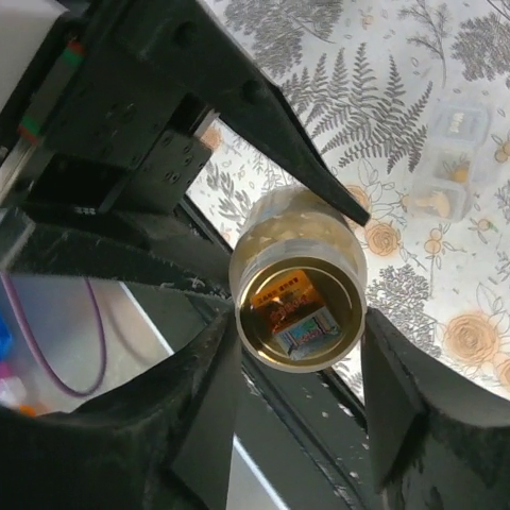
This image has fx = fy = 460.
Q: What's the distance from the claw tips to the colourless jar? I need it in inches.
A: 1.0 inches in a straight line.
